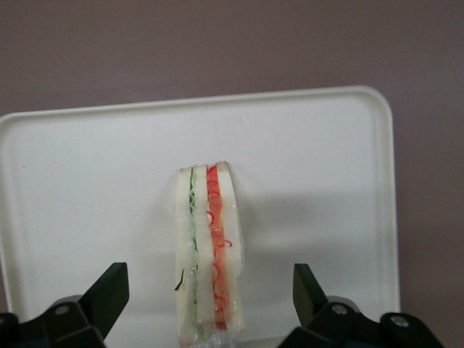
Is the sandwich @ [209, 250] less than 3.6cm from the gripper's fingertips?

Nope.

